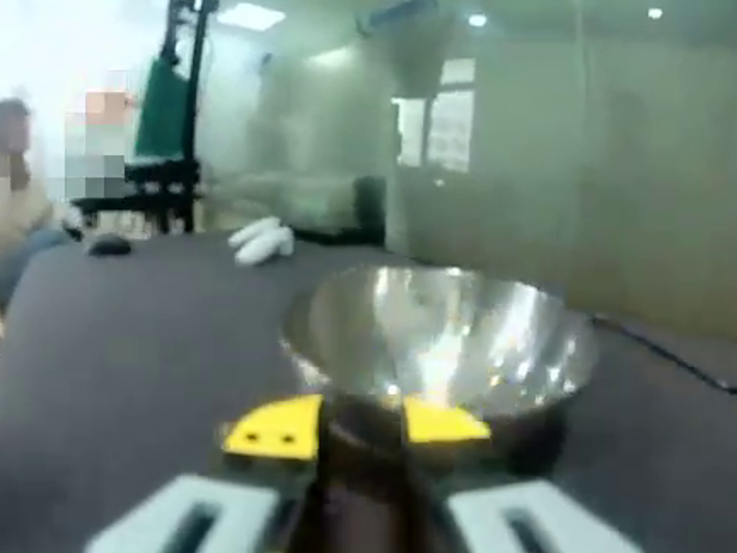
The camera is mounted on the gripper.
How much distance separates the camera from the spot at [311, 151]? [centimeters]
Approx. 94.8cm

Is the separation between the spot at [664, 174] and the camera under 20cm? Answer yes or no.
No

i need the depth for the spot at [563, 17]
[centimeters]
Approx. 40.0cm

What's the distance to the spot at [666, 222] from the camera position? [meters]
Approx. 0.380m

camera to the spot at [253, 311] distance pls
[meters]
Approx. 0.414m

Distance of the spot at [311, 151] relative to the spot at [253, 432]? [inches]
Approx. 37.7in

